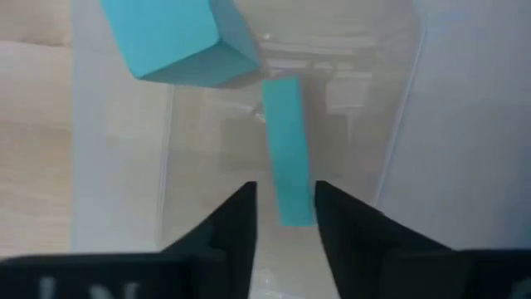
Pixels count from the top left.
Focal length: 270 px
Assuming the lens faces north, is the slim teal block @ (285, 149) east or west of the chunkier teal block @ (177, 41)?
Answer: East.
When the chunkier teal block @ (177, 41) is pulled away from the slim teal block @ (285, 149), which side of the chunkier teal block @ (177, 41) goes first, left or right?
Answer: Left.
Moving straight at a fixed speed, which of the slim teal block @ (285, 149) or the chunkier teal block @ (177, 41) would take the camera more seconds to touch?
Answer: The slim teal block.
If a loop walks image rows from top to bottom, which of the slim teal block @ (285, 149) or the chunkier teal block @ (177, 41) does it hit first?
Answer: The chunkier teal block.
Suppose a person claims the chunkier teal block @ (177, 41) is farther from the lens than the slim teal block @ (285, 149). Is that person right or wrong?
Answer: Wrong.
